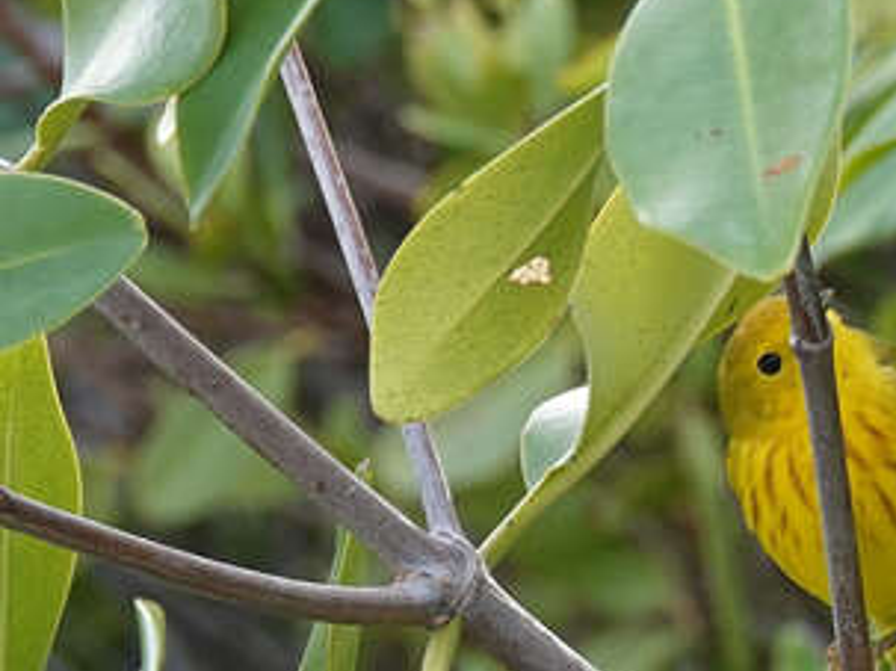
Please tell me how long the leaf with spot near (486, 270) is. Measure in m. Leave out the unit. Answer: 0.066
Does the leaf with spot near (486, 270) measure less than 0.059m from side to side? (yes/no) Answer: Yes
